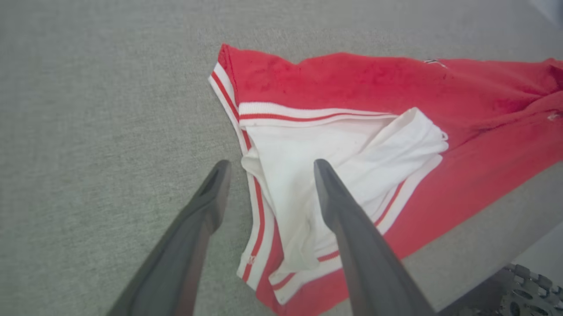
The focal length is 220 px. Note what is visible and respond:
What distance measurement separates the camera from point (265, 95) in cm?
17.1

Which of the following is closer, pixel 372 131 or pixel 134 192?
pixel 134 192

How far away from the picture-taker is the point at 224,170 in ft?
0.311

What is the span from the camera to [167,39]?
0.189m

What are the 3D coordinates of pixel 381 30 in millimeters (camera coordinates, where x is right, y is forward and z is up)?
(112, 238, 136)

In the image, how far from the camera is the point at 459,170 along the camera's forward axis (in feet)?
0.638

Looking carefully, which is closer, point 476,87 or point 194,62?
point 194,62

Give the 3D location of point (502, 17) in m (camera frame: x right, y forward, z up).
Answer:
(0.339, 0.309, 0.207)

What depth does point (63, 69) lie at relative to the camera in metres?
0.163

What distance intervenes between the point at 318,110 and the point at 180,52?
130 mm

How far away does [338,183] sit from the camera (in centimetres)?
8.6

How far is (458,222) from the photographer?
18.7 centimetres

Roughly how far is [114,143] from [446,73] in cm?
30.0

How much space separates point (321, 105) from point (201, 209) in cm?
13.4

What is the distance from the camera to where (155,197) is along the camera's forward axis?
141 millimetres

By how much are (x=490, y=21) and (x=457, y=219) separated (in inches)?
12.21

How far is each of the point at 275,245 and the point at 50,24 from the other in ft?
0.910

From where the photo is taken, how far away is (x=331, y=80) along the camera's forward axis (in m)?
0.185

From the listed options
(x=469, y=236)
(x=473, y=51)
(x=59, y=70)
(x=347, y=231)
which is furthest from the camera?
(x=473, y=51)

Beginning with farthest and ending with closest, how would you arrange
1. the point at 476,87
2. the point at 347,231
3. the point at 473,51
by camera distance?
the point at 473,51, the point at 476,87, the point at 347,231

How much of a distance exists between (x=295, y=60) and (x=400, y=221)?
0.166m

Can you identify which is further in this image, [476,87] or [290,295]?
[476,87]

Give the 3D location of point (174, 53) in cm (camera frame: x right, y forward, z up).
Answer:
(-9.4, 18.4, 8.5)
